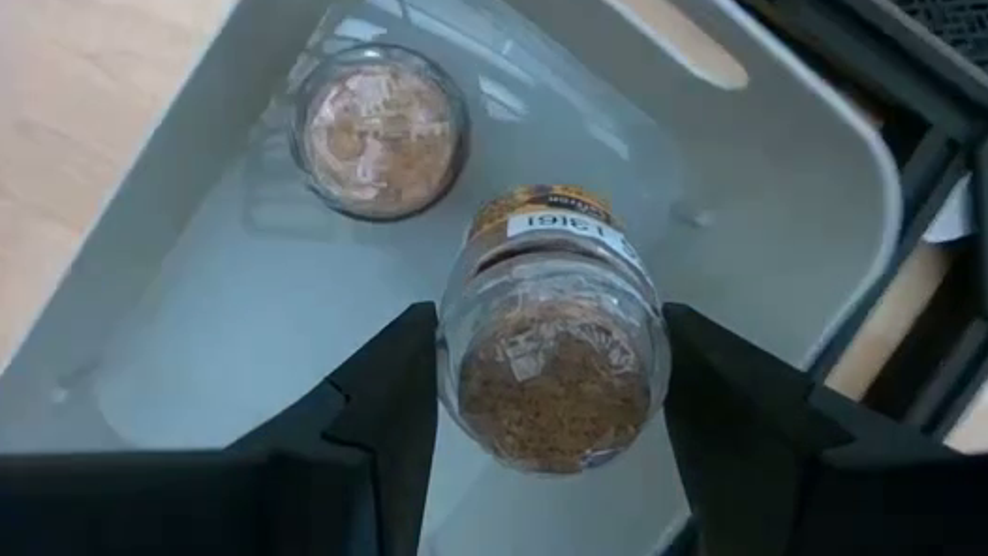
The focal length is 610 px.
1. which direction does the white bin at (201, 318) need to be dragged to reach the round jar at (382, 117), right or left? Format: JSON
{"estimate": "right"}
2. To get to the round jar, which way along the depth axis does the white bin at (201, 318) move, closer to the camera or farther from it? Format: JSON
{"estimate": "closer"}
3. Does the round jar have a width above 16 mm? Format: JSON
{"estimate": true}
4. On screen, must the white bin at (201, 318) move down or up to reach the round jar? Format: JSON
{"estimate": "up"}
